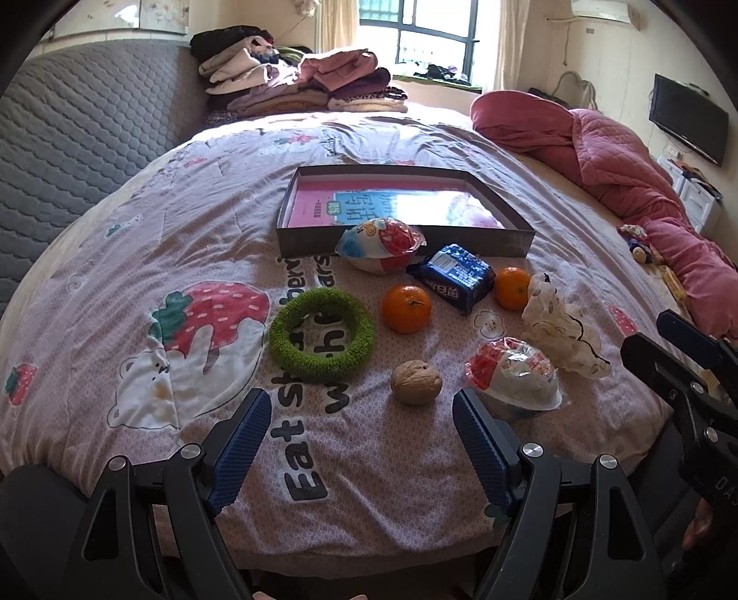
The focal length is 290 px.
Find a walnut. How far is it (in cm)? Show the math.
Position in the image: (416, 381)
Edges: (393, 394), (438, 371)
Size in pixels = sqrt((438 - 393)^2 + (394 - 371)^2) = 51 px
True size ≈ 3.2 cm
Depth = focal length * true size / size in pixels = 290 * 3.2 / 51 = 18.2 cm
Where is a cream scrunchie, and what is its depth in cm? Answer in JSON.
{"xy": [560, 330], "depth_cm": 18.0}
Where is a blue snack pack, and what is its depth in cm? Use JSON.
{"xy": [456, 274], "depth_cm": 24.0}
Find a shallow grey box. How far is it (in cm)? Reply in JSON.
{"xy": [452, 237], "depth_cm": 28.6}
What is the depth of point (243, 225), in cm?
33.2
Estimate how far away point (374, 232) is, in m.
0.23
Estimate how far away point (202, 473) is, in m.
0.06
